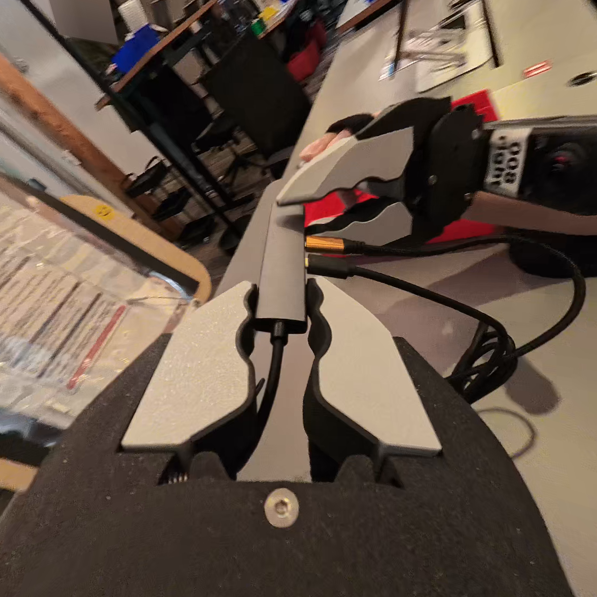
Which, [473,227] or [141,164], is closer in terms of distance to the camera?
[473,227]

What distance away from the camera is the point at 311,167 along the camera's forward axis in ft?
0.543

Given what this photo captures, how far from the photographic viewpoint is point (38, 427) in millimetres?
301

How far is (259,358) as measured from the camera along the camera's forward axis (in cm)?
50.1

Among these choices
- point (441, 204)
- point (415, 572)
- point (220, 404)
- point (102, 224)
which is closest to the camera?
point (415, 572)

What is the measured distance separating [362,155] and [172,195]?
2.832 meters

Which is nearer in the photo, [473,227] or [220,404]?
[220,404]

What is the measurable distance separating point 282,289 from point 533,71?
0.843m

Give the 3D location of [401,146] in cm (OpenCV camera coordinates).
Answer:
(6.1, -9.1, 18.0)

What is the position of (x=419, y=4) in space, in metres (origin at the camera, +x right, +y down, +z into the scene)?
(0.498, -1.218, 1.257)

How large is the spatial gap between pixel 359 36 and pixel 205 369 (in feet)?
6.318

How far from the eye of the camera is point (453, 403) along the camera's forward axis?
74mm

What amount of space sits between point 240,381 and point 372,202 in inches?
6.64

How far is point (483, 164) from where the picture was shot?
0.695 feet

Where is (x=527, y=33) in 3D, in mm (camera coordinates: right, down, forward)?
(540, -628, 730)

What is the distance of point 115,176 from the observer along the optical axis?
2.609 m

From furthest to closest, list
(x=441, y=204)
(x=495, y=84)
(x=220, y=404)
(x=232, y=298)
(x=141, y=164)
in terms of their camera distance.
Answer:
1. (x=141, y=164)
2. (x=495, y=84)
3. (x=441, y=204)
4. (x=232, y=298)
5. (x=220, y=404)

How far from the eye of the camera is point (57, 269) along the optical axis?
35.0 centimetres

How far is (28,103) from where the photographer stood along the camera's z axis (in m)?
2.126

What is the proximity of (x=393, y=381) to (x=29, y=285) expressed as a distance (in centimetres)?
42.4

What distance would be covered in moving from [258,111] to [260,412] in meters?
1.558

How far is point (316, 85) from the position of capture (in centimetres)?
372.8

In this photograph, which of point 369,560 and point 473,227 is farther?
point 473,227
